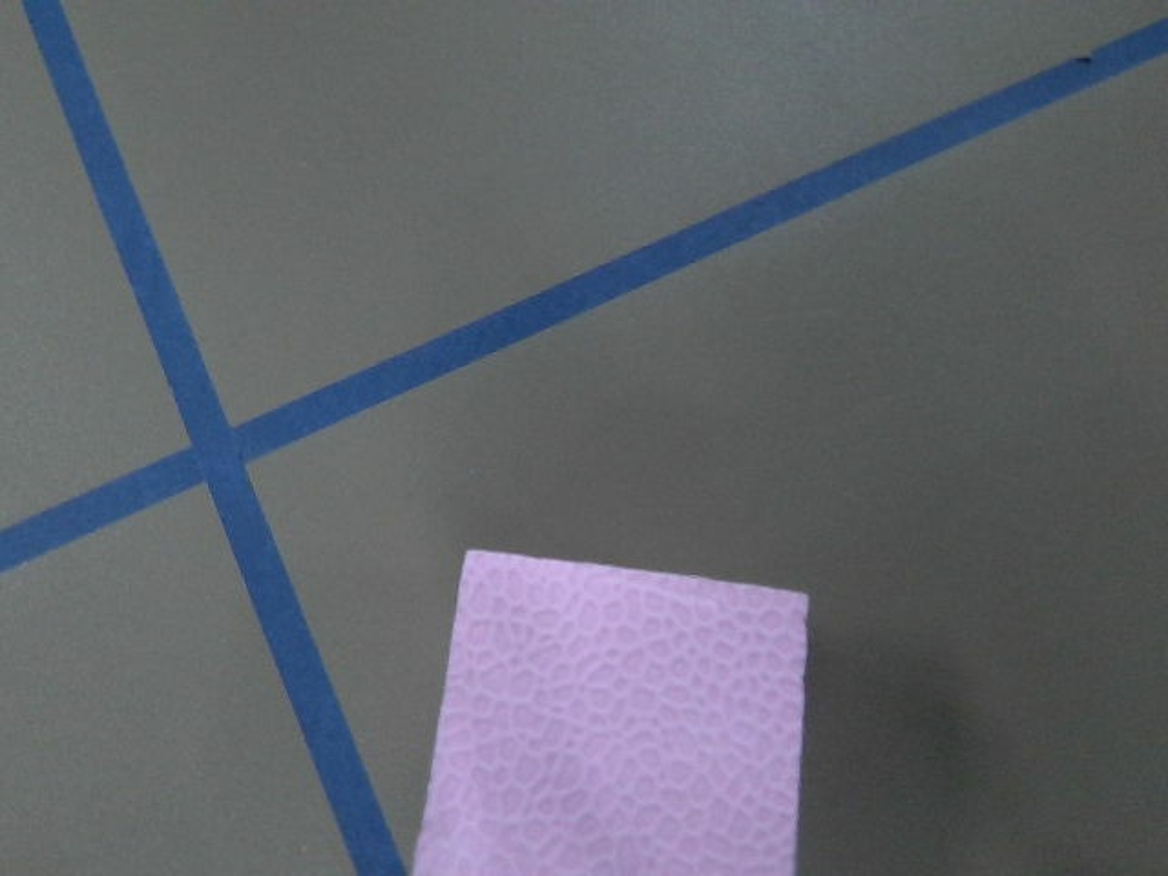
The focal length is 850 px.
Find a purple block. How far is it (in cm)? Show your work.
Location: (623, 719)
Edge pixels: (442, 713), (801, 734)
Span in pixels = √((801 − 442)² + (734 − 713)²) = 360 px
Real span ≈ 6.7 cm
Distance from the camera = focal length × real span / span in pixels = 850 × 6.7 / 360 = 15.8 cm
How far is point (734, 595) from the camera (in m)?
0.16
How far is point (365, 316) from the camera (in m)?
0.22
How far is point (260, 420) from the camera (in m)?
0.21
